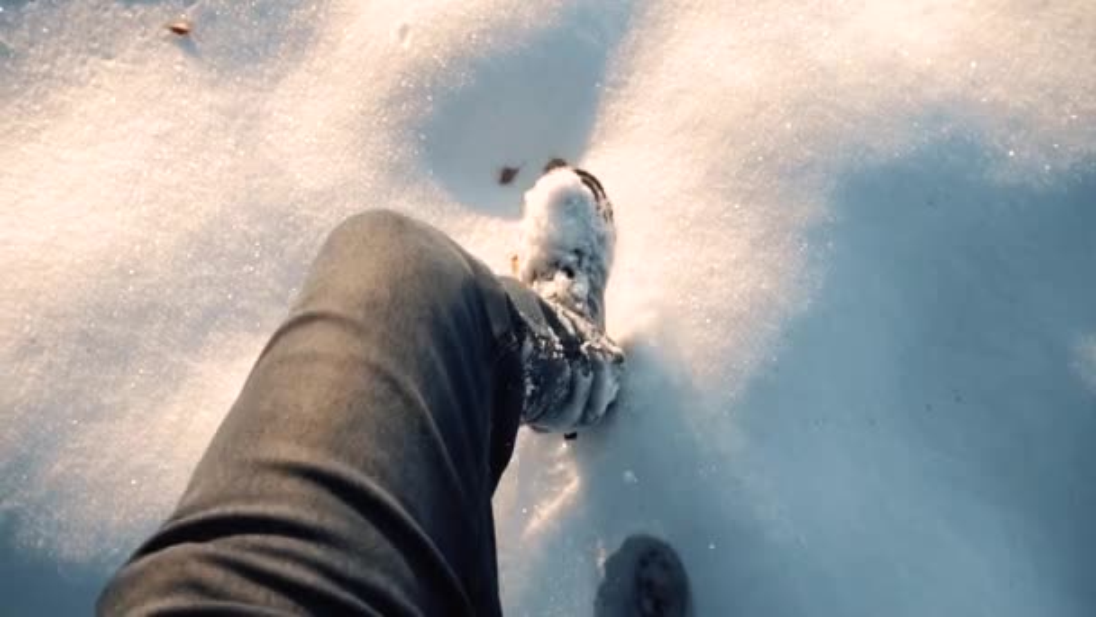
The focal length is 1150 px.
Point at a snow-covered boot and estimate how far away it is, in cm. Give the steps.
Position in the image: (566, 300)
Edge pixels: (563, 163), (570, 430)
Span in pixels = √((570 − 563)² + (430 − 163)²) = 267 px
Physical span ≈ 30.0 cm
Depth = focal length × physical span / span in pixels = 1150 × 30.0 / 267 = 129.2 cm
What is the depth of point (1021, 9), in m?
1.33
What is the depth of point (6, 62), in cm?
141.8
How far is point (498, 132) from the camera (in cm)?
141.7
